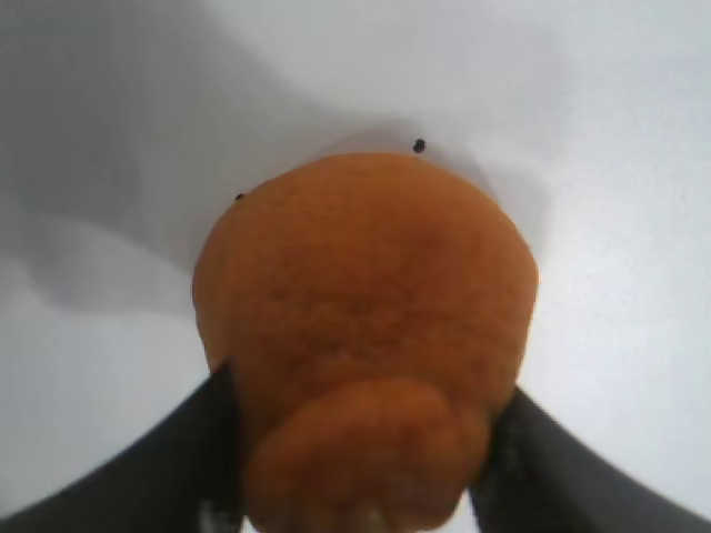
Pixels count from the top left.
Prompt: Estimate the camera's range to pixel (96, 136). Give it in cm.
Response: ~13.8 centimetres.

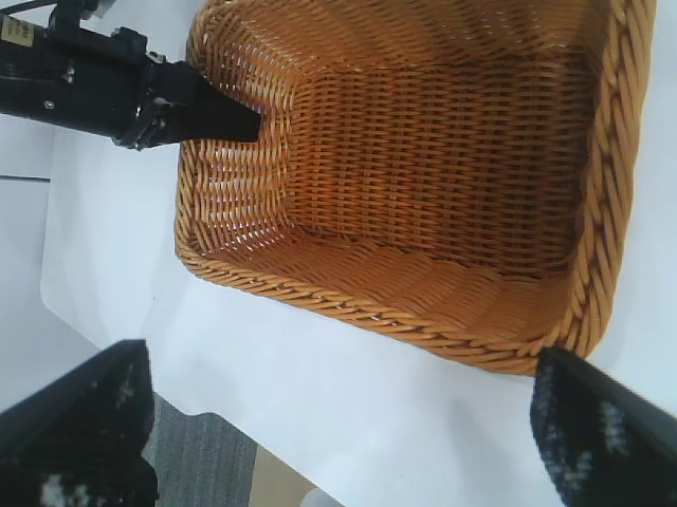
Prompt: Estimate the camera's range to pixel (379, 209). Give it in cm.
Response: ~35.5 centimetres.

